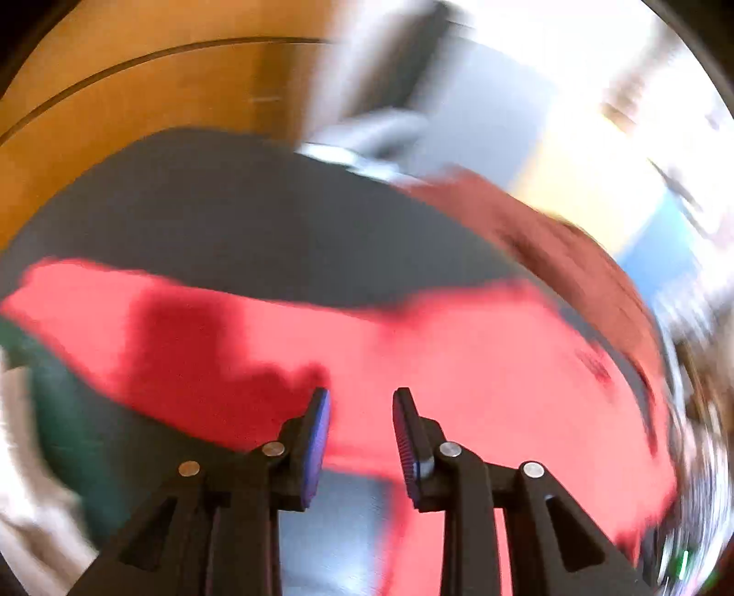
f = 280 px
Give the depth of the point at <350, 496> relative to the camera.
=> About 16.2 centimetres.
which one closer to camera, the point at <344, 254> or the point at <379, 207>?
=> The point at <344, 254>.
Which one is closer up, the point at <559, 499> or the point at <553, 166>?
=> The point at <559, 499>.
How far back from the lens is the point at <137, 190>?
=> About 25.7 centimetres.
